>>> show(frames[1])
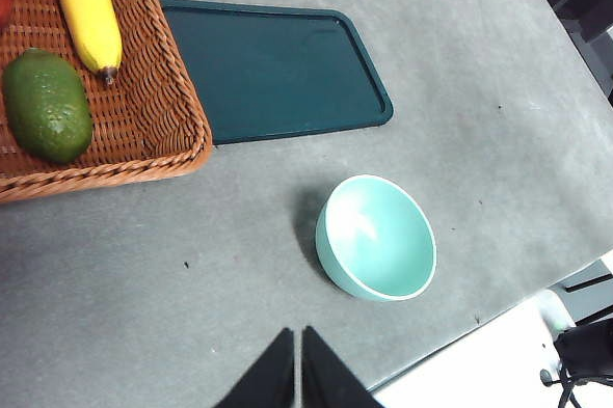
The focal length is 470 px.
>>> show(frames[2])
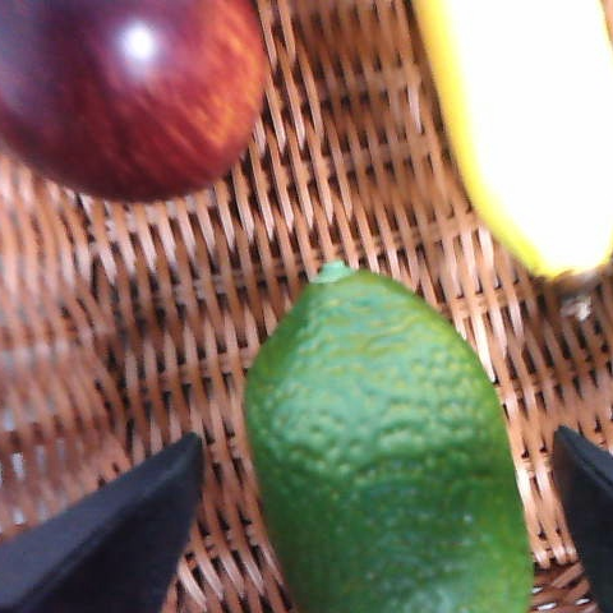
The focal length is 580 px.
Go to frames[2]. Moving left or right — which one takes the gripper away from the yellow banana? Left.
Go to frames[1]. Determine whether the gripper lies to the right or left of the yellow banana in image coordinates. Right.
